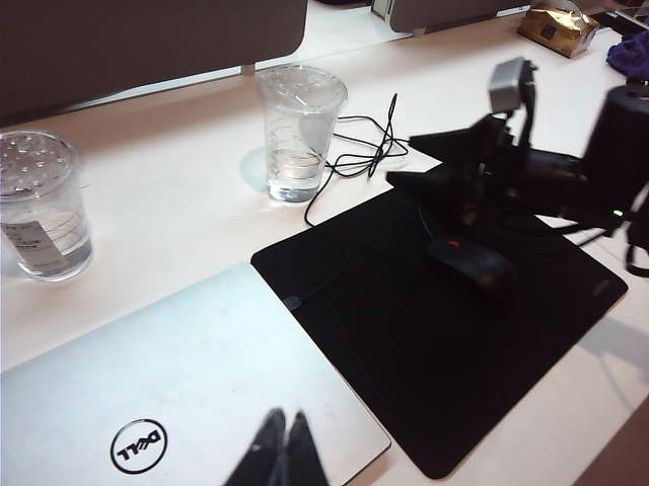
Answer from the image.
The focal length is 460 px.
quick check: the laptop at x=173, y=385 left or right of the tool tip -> left
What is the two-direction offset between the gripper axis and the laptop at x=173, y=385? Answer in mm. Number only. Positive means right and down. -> [-126, 212]
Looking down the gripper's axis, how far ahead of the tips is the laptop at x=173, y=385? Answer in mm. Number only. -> 216
